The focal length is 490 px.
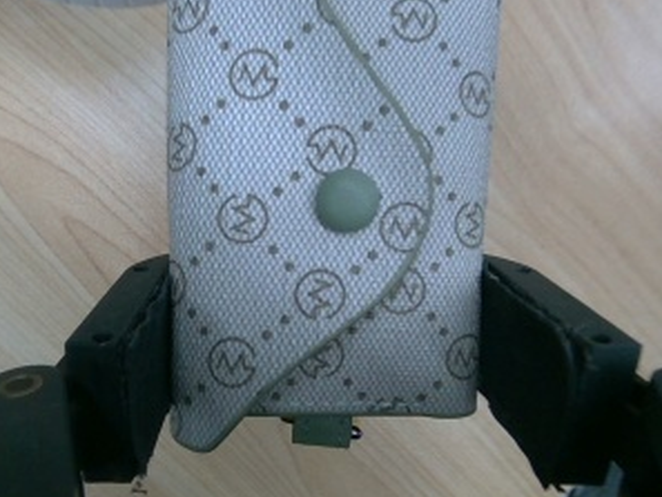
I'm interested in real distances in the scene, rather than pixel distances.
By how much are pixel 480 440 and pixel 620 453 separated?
14.8 centimetres

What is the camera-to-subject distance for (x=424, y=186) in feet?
0.265

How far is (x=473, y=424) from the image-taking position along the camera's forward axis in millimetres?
207

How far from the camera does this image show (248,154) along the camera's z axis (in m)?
0.077

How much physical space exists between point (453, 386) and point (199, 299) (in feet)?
0.153

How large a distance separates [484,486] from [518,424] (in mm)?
150

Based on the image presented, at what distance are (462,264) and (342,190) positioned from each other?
0.080 ft

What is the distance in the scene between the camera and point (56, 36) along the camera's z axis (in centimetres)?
16.1

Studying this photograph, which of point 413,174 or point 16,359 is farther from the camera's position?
point 16,359

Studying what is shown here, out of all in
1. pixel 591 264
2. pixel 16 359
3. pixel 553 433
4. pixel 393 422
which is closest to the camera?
pixel 553 433

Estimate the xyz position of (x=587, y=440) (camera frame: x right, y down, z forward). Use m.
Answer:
(0.036, 0.027, 0.071)

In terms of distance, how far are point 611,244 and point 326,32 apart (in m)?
0.198

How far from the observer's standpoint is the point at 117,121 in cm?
16.7

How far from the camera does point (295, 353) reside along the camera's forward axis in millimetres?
81

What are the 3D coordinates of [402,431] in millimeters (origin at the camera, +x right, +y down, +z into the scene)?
(28, 74, 197)

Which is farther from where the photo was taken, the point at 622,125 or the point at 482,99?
the point at 622,125

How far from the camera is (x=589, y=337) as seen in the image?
6.9cm

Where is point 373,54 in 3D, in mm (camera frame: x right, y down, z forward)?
(6, -31, 78)

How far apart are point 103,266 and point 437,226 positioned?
0.422 ft

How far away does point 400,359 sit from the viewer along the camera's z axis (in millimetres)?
84

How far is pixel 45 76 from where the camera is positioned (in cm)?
16.0

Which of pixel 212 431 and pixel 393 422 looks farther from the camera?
pixel 393 422

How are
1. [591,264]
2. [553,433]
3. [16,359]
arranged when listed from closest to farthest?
[553,433]
[16,359]
[591,264]
